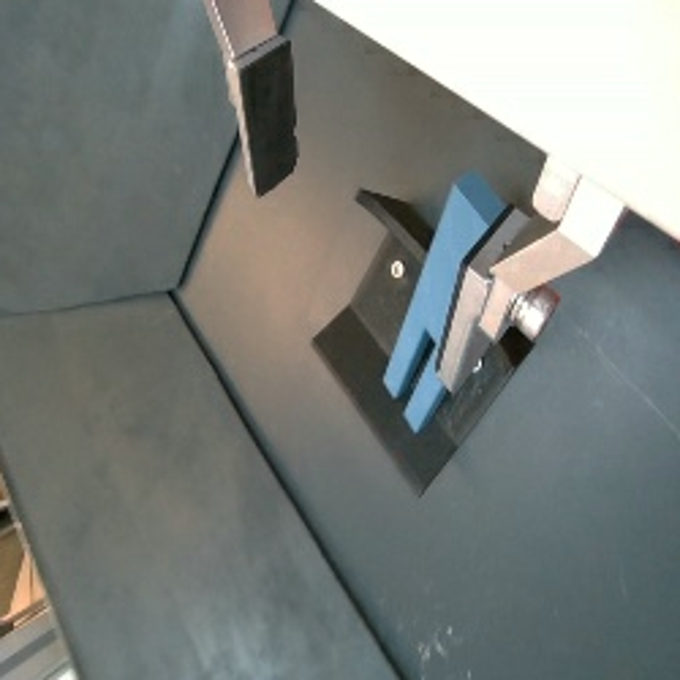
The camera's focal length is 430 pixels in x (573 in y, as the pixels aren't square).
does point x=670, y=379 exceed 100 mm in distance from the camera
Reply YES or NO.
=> YES.
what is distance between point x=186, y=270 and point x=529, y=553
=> Just about 383 mm.
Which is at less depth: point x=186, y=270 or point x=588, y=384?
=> Looks like point x=588, y=384.
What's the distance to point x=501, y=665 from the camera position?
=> Roughly 315 mm.
